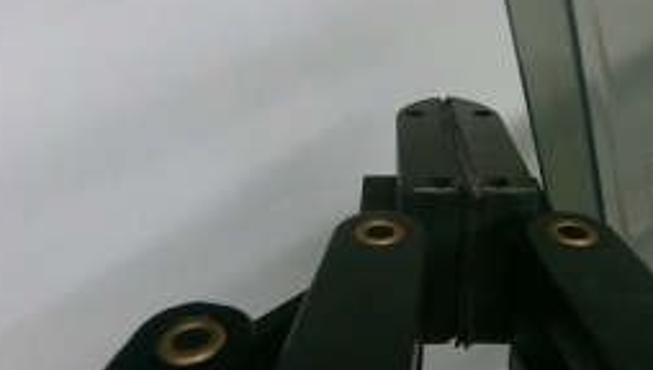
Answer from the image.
Operator: What depth would a depth sensor at the camera report for the surface at [407, 57]?
Robot: approx. 15.6 cm
Operator: What depth would a depth sensor at the camera report for the surface at [199, 330]?
Robot: approx. 6.6 cm
Operator: What depth would a depth sensor at the camera report for the surface at [204, 229]?
Robot: approx. 13.5 cm
